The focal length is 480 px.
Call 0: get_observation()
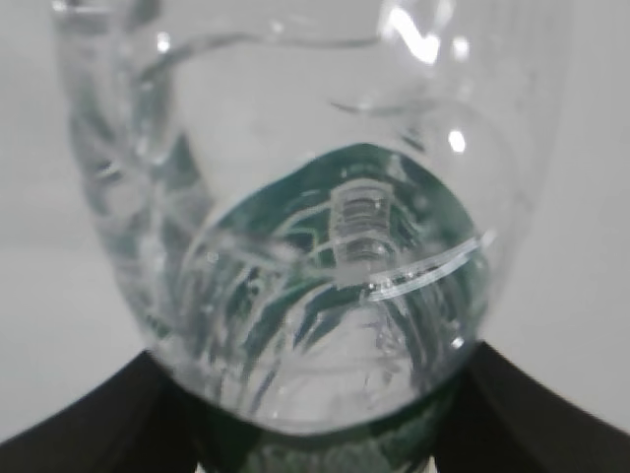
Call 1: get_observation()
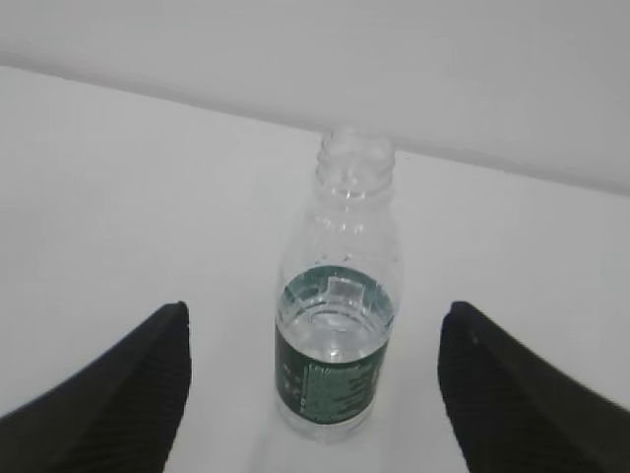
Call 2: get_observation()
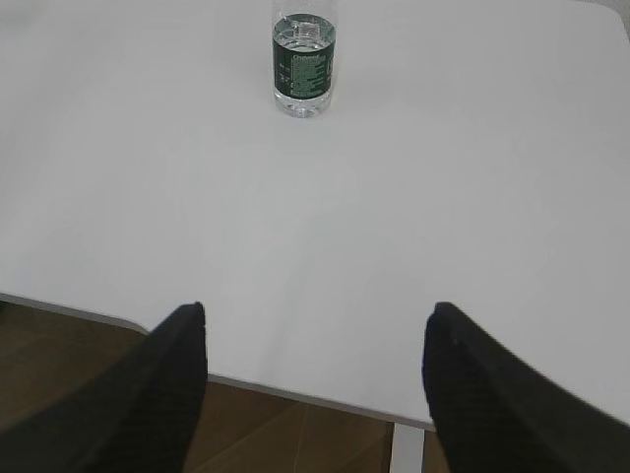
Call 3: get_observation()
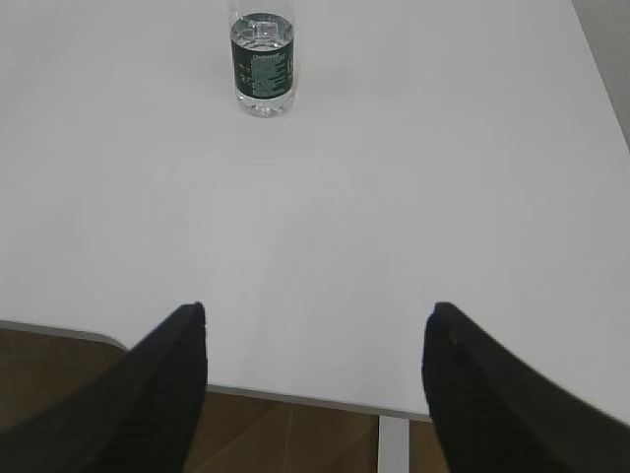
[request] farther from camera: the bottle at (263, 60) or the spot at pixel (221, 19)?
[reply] spot at pixel (221, 19)
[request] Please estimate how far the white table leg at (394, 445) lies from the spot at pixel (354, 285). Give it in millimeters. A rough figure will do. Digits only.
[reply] 630
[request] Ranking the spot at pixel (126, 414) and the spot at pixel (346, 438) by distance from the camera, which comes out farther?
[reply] spot at pixel (346, 438)
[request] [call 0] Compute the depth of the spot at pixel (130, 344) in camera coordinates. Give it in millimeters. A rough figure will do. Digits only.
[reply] 339
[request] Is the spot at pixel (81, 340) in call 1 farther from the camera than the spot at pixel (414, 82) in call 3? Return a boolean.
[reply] false
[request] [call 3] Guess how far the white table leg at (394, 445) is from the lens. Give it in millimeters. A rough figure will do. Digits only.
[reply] 887
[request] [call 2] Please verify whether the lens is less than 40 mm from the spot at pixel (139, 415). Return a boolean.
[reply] false
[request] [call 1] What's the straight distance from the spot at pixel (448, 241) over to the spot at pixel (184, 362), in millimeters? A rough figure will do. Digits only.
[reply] 315
